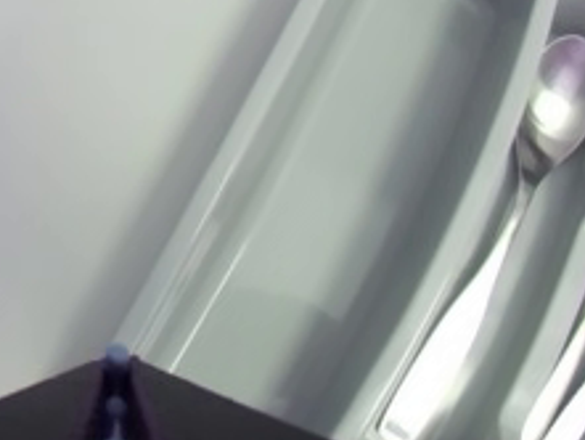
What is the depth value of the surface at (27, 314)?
roughly 24.3 centimeters
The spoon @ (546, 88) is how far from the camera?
roughly 24.8 centimeters
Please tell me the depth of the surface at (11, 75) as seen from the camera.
roughly 25.9 centimeters
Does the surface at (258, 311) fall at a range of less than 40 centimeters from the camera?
yep
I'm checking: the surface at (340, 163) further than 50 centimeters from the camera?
nope
